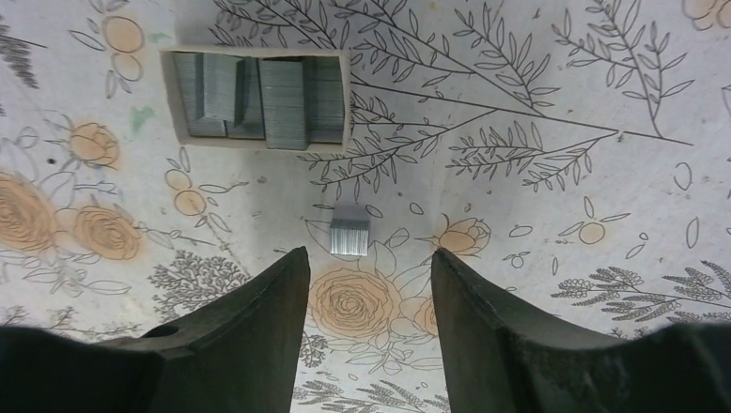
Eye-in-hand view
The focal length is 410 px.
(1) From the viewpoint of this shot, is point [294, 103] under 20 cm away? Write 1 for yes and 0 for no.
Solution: 1
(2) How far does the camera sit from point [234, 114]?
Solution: 12.6 cm
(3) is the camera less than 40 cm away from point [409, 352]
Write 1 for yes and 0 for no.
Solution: 1
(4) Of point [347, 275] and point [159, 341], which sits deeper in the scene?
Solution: point [347, 275]
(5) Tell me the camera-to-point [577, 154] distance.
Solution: 13.4 cm
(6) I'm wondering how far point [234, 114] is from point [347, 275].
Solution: 7.7 cm
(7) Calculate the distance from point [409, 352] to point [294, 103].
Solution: 12.4 cm
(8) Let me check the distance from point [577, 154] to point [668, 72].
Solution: 3.4 cm
